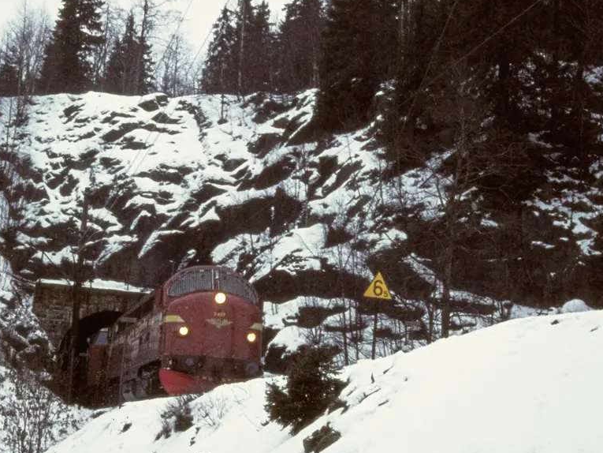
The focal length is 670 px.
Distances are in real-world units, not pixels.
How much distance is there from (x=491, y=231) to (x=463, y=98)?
539 cm

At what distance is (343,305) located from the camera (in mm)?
24629

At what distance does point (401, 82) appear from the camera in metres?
32.9

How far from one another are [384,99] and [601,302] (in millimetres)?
15977

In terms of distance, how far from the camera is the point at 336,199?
3133cm

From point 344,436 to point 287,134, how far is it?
32.1 metres

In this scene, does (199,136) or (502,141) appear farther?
(199,136)

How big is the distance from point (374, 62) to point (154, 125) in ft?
51.1

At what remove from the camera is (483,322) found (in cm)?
2411

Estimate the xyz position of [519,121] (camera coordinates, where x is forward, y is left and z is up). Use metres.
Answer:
(29.31, -9.34, 4.49)

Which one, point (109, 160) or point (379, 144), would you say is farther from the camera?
point (109, 160)

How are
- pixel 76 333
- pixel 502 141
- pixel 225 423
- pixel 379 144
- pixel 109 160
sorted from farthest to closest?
pixel 109 160 > pixel 379 144 > pixel 502 141 > pixel 76 333 > pixel 225 423

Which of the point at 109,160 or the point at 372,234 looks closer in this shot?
the point at 372,234

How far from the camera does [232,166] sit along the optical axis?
39.2 meters

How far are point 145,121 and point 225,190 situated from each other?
36.7 feet

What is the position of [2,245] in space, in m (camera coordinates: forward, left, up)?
(34.41, 15.65, -1.02)

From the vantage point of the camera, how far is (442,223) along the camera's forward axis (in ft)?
85.3

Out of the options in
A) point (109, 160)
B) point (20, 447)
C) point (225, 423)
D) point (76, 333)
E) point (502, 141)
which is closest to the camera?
point (225, 423)

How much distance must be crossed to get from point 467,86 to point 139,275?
60.7 feet

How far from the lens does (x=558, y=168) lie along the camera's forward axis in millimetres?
29221

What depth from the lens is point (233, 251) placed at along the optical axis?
108ft

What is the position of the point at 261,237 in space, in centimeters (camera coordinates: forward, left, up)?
(3306, 199, -56)

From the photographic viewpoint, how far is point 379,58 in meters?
37.5
